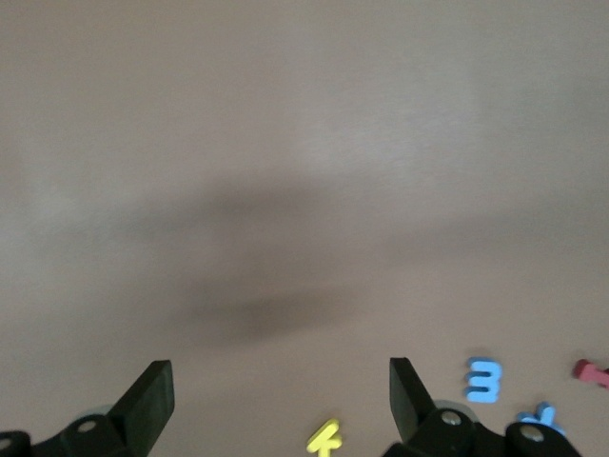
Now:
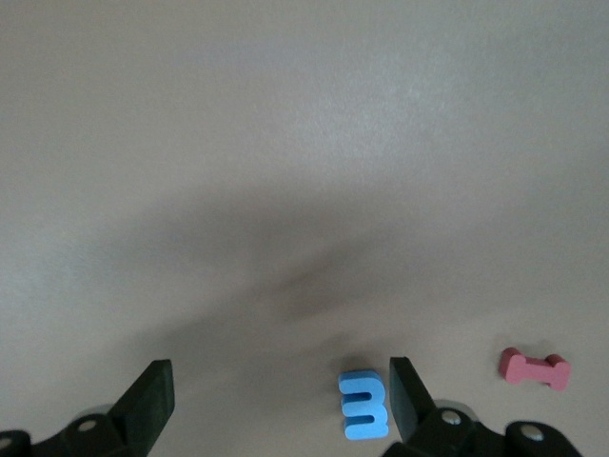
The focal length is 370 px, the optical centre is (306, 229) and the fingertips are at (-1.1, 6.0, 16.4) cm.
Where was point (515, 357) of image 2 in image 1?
[588, 366]
